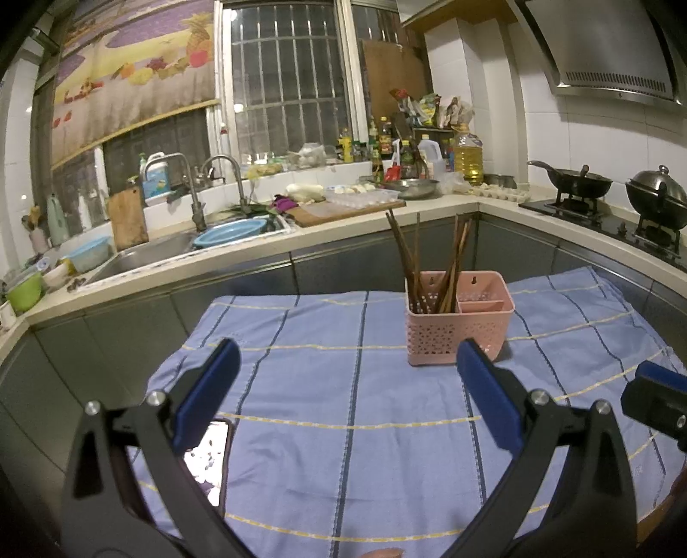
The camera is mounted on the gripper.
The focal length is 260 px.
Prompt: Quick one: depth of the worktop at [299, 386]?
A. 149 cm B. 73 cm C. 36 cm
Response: C. 36 cm

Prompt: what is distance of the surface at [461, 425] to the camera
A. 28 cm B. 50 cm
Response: A. 28 cm

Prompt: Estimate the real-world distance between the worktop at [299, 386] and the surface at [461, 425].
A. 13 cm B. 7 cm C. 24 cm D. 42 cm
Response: C. 24 cm

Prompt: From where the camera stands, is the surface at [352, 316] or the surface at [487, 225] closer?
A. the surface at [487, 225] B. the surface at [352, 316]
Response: B. the surface at [352, 316]

